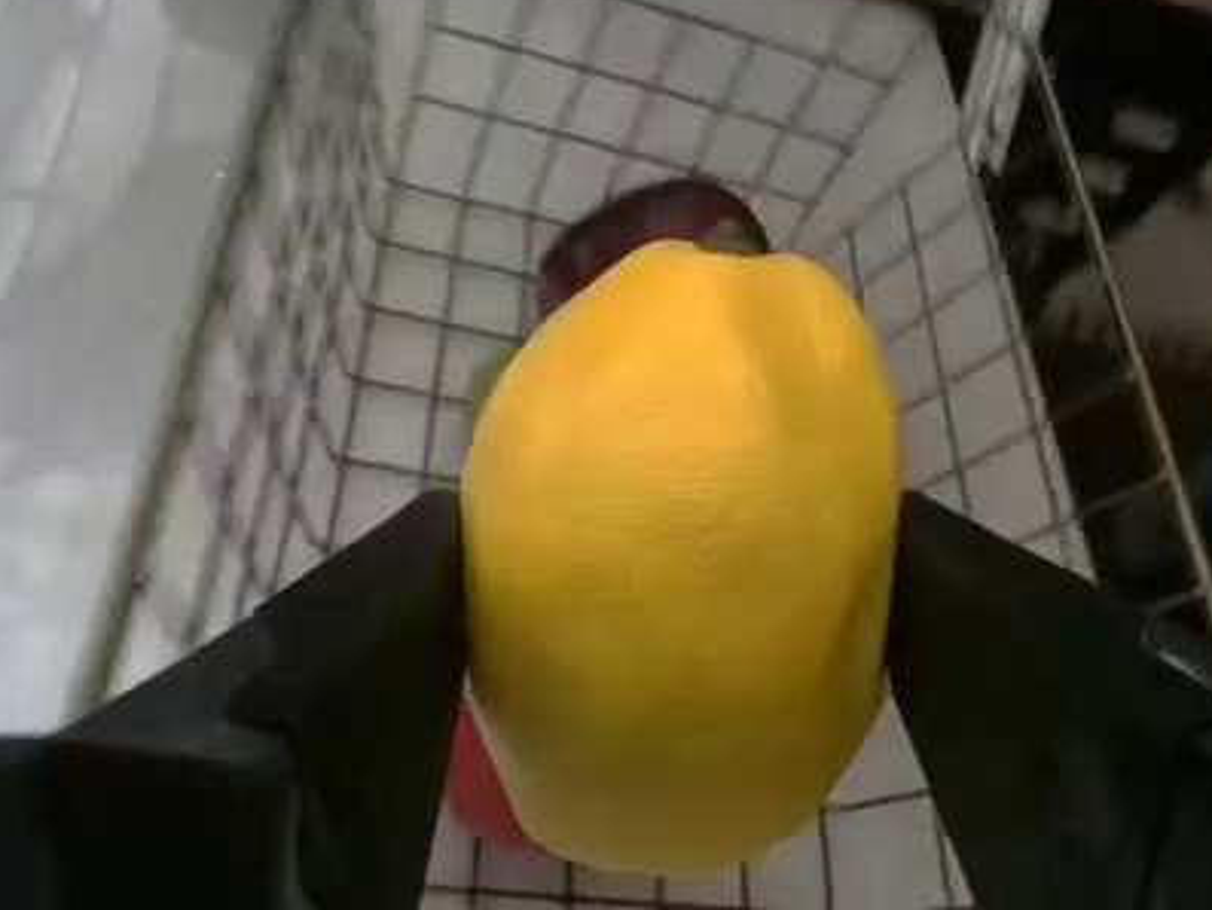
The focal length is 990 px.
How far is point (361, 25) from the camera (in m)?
0.398
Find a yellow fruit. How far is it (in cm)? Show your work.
Position in the image: (682, 453)
Opposite edges: (465, 557), (892, 557)
Apparent size = 892 - 465 = 427 px
Physical size: about 4.0 cm
Depth = focal length * physical size / apparent size = 990 * 4.0 / 427 = 9.3 cm
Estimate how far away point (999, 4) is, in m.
0.553
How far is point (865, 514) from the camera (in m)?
0.091
